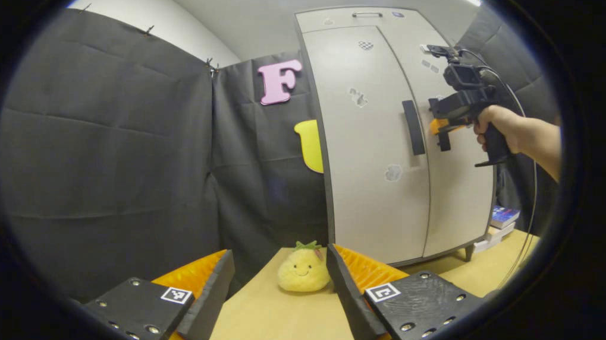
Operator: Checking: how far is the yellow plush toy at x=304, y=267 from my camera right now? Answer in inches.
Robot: 23.2 inches.
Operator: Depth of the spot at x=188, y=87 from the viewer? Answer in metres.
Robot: 0.941 metres.
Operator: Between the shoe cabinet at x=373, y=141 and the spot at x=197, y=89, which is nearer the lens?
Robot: The shoe cabinet at x=373, y=141.
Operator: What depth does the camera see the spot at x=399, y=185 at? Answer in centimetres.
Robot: 46.5 centimetres.
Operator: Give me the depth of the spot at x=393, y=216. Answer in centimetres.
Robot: 47.2 centimetres.
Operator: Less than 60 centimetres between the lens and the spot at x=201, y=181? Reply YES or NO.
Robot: NO.
